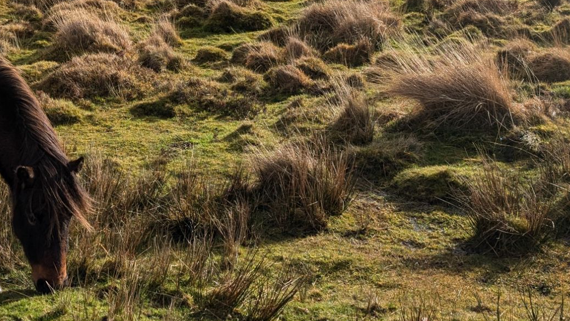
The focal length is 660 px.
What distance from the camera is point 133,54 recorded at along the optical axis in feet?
34.2

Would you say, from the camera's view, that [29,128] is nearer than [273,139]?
Yes

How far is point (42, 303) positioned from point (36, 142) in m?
1.03

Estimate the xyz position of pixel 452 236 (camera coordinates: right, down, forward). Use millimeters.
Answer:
(1336, 607, 5677)

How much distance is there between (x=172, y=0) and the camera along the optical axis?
46.1ft

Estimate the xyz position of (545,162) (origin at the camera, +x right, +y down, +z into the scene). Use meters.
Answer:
(2.43, 0.00, 6.69)

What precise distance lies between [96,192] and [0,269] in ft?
4.03

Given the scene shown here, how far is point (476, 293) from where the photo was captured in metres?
4.75

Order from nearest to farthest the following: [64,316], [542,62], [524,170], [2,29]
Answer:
[64,316], [524,170], [542,62], [2,29]

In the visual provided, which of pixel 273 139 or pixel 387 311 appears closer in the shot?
pixel 387 311

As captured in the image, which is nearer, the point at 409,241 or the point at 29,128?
the point at 29,128

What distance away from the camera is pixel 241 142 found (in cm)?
742

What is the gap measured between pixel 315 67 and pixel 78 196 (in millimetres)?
6202

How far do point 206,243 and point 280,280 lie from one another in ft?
2.77

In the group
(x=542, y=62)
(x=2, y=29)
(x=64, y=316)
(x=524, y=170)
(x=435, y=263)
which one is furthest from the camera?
(x=2, y=29)

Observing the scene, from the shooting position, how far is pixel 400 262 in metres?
5.20

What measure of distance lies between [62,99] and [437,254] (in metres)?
5.36

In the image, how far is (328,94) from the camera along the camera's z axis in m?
8.70

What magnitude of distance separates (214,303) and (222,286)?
119 mm

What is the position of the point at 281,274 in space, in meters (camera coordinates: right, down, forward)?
(-0.04, 0.80, 4.74)

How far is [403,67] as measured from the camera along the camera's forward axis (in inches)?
335

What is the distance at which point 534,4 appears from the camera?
1335 centimetres

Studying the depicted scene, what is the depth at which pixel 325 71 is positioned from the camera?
979 centimetres
